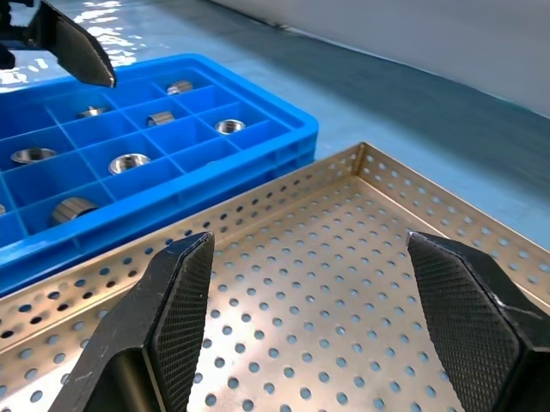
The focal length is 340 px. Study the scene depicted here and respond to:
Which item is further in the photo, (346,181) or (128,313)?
(346,181)

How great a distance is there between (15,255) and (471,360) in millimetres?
208

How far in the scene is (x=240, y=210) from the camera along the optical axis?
26.5 centimetres

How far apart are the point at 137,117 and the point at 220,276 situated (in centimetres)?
20.7

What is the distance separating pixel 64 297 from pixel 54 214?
6.5 centimetres

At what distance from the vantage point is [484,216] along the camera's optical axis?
0.260 m

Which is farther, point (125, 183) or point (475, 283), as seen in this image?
point (125, 183)

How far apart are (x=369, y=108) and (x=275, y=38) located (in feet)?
1.043

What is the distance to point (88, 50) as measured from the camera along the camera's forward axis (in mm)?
190

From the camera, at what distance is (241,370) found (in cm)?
19.4

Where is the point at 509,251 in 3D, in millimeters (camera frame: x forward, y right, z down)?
(251, 181, 35)

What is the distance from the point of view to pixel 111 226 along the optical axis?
211mm

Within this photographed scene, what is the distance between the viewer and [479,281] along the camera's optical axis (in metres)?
0.070

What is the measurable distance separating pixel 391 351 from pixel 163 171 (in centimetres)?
22.1

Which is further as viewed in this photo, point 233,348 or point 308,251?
point 308,251

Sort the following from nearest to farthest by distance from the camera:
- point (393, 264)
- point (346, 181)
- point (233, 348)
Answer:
point (233, 348)
point (393, 264)
point (346, 181)

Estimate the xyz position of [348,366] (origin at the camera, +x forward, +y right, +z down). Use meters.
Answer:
(0.199, 0.047, 0.097)

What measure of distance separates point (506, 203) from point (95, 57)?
0.358 meters

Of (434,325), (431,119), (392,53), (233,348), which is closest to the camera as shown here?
(434,325)

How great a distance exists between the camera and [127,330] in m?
0.060

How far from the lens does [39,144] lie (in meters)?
0.306

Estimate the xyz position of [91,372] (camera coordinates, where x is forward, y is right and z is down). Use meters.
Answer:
(0.054, -0.029, 0.027)

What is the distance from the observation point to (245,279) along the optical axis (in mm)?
240
